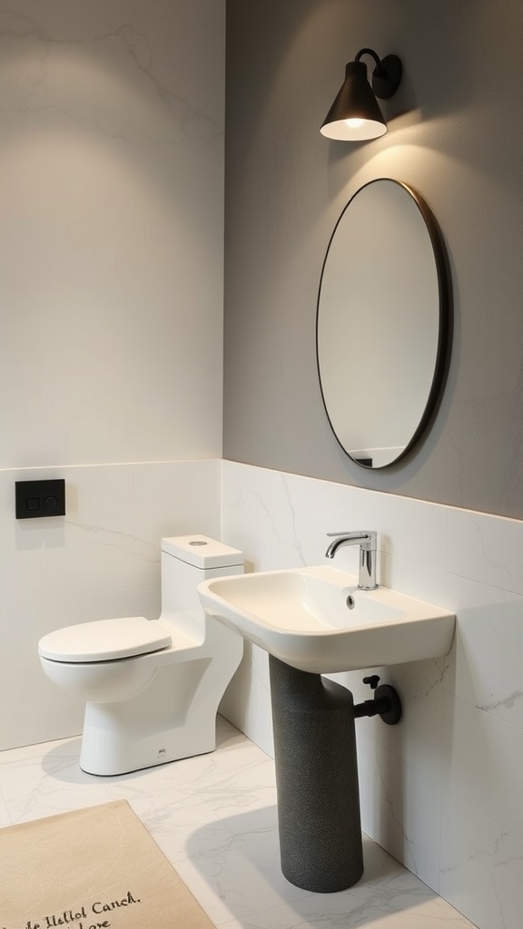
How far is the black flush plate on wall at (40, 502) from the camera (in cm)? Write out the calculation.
Endpoints: (15, 499), (65, 499)
True size ≈ 16.8 cm
Size in pixels = 65 - 15 = 50 px
Focal length ≈ 850 px
Depth = focal length * true size / size in pixels = 850 * 16.8 / 50 = 285.6 cm
